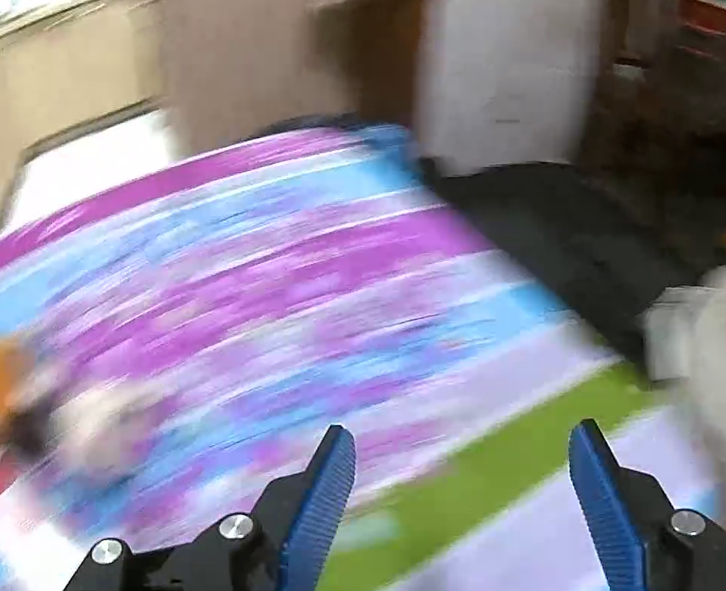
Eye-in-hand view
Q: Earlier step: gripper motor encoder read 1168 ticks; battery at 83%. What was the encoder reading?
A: 1168 ticks
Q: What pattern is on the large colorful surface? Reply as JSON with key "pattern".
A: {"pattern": "stripes"}
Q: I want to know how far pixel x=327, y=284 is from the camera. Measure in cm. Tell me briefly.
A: Around 33.6 centimetres.
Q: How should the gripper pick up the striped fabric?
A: Pinch a fold of it gently between the fingers and lift slowly so it doesn't snag.
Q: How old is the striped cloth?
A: Can't tell from the photo.
